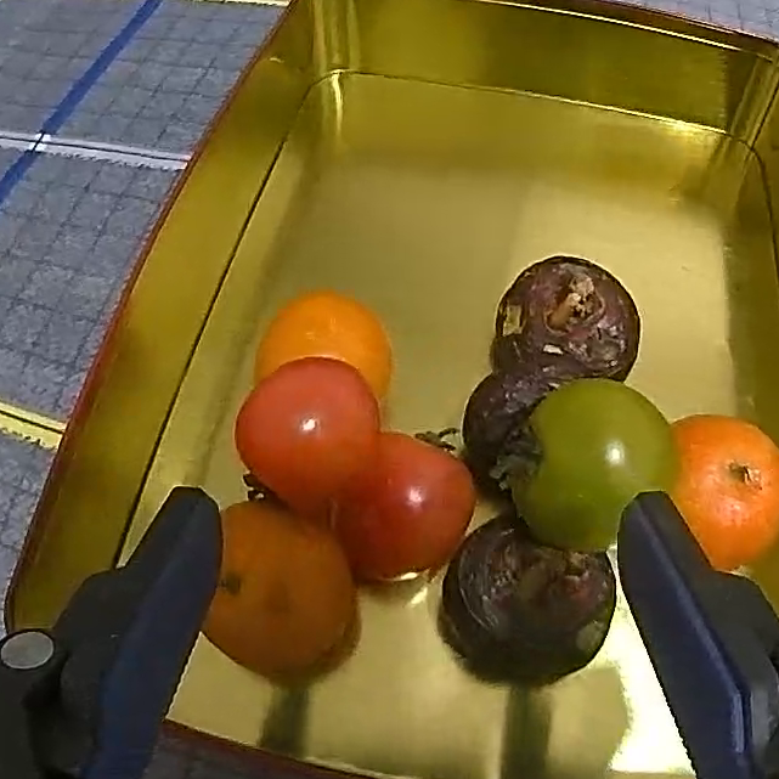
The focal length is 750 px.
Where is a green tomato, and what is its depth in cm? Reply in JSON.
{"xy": [605, 445], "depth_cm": 14.2}
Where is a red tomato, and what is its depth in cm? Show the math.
Position in the image: (402, 515)
Opposite edges: (361, 579), (446, 450)
Size in pixels = sqrt((446 - 361)**2 + (579 - 450)**2) = 154 px
Physical size ~ 3.5 cm
Depth = focal length * physical size / size in pixels = 750 * 3.5 / 154 = 17.0 cm
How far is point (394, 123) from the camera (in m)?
0.27
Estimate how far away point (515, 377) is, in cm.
17.3
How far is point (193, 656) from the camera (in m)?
0.16
